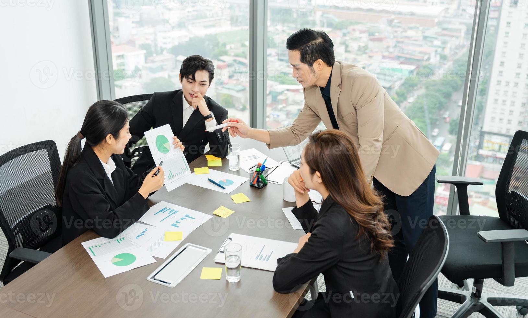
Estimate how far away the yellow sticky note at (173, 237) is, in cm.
194.9
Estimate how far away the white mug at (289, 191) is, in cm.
229.1
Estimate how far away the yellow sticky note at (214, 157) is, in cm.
285.2
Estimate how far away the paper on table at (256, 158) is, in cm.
284.8
